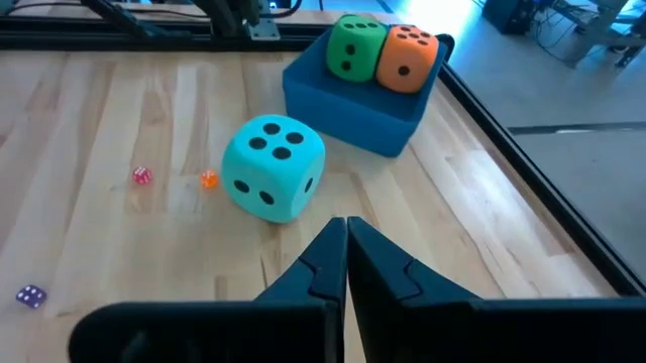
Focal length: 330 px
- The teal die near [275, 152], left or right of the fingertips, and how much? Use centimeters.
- That's 5.4 cm left.
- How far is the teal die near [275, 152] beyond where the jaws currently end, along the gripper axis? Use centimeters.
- Around 19.5 cm forward.
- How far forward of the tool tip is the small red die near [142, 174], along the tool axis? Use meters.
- The small red die near [142, 174]: 0.237 m.
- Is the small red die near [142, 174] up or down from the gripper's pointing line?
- The gripper should go down.
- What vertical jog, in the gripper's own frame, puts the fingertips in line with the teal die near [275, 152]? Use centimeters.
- You'd move 2.7 cm down.
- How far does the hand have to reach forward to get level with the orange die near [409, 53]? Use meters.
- That'd be 0.428 m.
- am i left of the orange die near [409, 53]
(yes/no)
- yes
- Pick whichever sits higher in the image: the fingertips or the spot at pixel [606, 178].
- In the image, the spot at pixel [606, 178] appears higher than the fingertips.
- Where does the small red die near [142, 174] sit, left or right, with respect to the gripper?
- Left for the small red die near [142, 174].
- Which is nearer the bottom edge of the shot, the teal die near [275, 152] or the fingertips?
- The fingertips are closer to the bottom edge than the teal die near [275, 152].
